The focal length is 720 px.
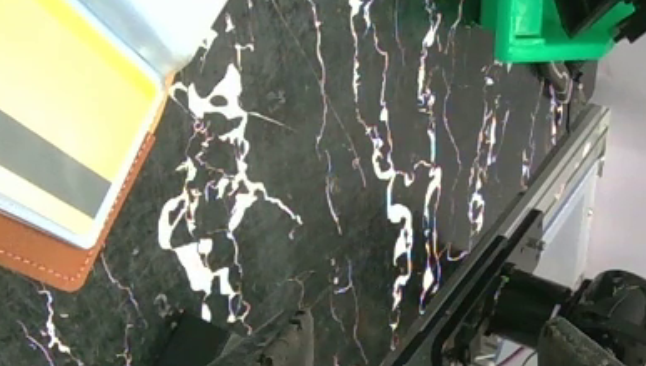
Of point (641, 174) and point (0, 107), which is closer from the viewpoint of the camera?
point (0, 107)

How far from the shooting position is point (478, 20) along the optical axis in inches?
18.02

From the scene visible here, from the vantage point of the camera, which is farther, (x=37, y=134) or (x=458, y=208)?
(x=458, y=208)

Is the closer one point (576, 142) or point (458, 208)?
point (458, 208)

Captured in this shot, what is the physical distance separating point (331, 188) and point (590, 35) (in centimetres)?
20.7

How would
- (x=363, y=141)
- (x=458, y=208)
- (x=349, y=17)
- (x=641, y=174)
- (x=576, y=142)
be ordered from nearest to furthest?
(x=349, y=17), (x=363, y=141), (x=458, y=208), (x=576, y=142), (x=641, y=174)

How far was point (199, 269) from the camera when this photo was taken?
0.999 feet

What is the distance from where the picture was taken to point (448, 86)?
0.446 meters

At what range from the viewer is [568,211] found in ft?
2.490

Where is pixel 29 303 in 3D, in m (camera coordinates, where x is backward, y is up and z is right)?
(-0.242, -0.039, -0.092)

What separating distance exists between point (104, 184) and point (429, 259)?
0.299 meters

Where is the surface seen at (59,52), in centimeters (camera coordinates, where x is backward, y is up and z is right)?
(-21.5, 3.5, -7.1)

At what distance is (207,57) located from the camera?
278 millimetres

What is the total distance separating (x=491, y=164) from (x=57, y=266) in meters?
0.380

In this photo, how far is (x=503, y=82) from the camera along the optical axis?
1.713ft

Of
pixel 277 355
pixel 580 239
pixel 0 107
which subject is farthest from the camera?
pixel 580 239

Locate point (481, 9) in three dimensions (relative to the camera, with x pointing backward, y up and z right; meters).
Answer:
(-0.455, 0.109, 0.101)

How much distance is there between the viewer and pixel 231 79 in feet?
0.955

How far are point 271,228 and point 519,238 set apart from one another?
364 millimetres

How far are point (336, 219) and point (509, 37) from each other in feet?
0.528

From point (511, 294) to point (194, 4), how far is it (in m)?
0.435

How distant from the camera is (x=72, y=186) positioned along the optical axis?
0.227 meters

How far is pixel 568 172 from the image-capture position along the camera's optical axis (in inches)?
28.33
